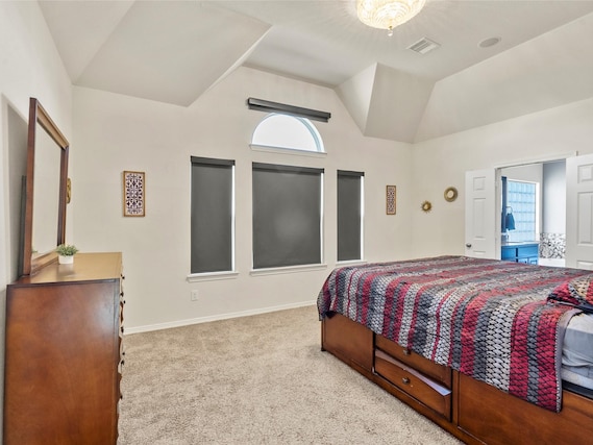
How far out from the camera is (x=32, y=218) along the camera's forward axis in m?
1.60

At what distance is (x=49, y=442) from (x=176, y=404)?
914mm

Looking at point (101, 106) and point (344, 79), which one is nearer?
point (101, 106)

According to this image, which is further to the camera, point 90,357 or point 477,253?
point 477,253

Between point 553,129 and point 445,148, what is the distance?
143cm

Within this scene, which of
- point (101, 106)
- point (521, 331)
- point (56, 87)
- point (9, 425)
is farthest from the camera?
point (101, 106)

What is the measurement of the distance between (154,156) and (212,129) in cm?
75

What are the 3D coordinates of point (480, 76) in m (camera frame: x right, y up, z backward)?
(2.30, 1.82, -4.14)

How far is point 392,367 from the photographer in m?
2.28

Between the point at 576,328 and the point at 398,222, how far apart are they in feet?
13.7

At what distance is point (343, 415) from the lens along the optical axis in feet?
6.84

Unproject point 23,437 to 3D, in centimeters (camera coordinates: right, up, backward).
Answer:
(-112, -88, -135)

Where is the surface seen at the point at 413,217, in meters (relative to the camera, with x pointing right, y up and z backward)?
(2.01, 0.09, -5.72)

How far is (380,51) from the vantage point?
3.76 meters

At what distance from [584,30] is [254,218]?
12.8 ft

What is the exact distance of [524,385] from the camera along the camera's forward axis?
154 centimetres

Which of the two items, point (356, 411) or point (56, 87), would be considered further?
point (56, 87)

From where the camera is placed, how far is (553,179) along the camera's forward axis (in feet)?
20.5

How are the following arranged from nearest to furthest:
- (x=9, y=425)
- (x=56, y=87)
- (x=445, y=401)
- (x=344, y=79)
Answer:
(x=9, y=425)
(x=445, y=401)
(x=56, y=87)
(x=344, y=79)

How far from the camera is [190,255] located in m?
3.89

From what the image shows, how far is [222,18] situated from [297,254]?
2.93 m

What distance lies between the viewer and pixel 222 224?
4.13m

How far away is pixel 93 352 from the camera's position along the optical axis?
4.65 feet
